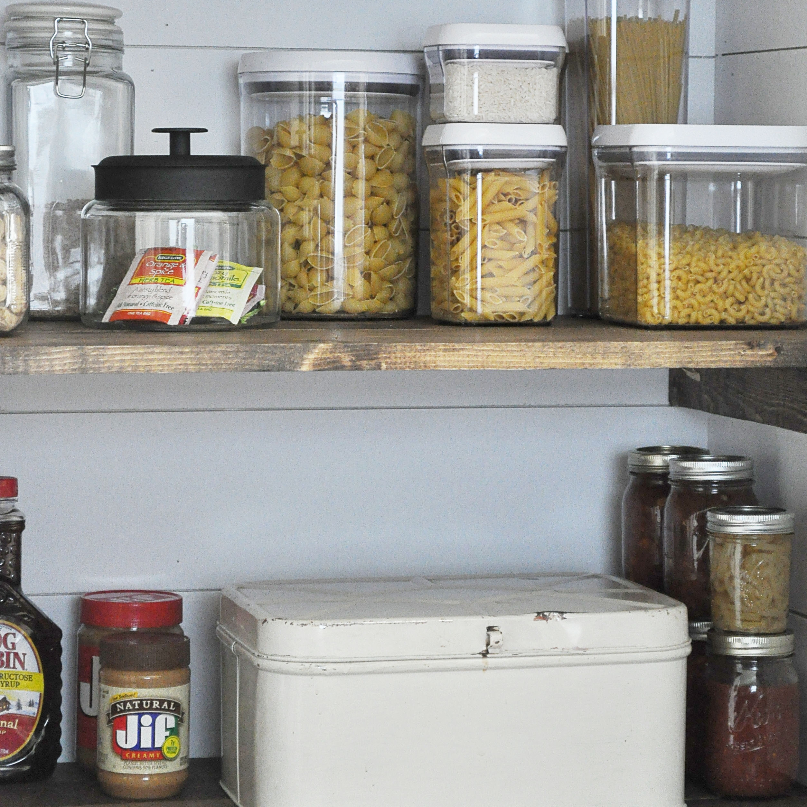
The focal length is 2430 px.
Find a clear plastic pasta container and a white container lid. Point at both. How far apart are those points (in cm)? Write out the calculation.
Clear plastic pasta container: pixel (619, 64), depth ≈ 197.7 cm
White container lid: pixel (452, 620), depth ≈ 182.2 cm
Difference in the image plane ≈ 45.0 cm
Depth difference = 197.7 - 182.2 = 15.5 cm
Straight-line distance = √(difference in the image plane² + depth difference²) = √(45.0² + 15.5²) = 47.6 cm
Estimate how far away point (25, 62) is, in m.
1.943
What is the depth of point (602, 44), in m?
1.988
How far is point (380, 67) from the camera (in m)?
1.926
